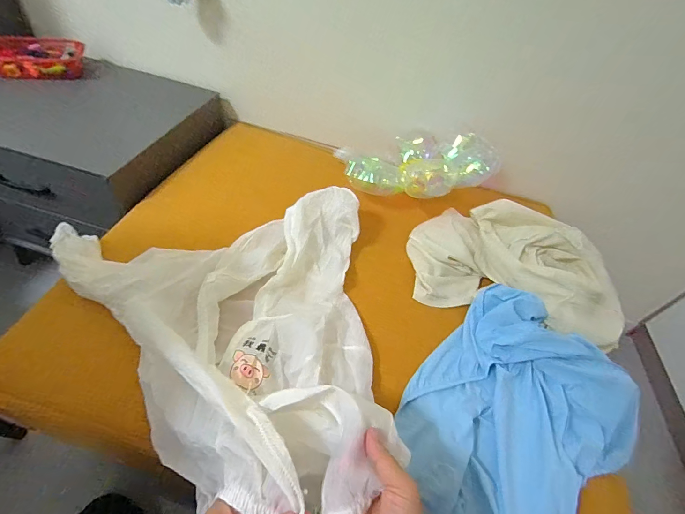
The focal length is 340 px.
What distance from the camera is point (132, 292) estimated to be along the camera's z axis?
0.464m

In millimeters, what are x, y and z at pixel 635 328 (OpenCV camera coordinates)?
(919, 223, 1079)

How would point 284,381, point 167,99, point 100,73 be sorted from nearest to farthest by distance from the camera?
point 284,381, point 100,73, point 167,99

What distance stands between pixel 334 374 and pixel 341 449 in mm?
146

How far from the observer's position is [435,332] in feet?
1.747

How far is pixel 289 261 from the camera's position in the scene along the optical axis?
0.528 meters

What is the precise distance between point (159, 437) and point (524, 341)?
0.493m

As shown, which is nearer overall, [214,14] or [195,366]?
[195,366]

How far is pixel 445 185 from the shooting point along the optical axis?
2.015 ft

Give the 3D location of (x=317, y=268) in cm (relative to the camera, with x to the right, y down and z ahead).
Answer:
(-4.0, 1.9, 56.4)

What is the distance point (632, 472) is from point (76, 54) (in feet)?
6.030

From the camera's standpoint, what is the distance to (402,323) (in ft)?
1.770

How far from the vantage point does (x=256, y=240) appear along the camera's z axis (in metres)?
0.570

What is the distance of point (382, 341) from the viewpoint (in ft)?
1.690

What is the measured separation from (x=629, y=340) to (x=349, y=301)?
108.4 cm

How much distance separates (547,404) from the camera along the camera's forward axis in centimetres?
46.9

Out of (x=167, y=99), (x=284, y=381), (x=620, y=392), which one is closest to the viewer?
(x=284, y=381)

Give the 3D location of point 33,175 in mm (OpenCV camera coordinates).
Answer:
(-770, -204, 857)

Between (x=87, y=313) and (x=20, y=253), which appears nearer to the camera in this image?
(x=87, y=313)

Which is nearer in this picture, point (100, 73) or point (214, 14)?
point (214, 14)

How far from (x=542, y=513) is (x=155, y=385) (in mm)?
467

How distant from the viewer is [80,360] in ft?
2.280

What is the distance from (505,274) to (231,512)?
0.508 m
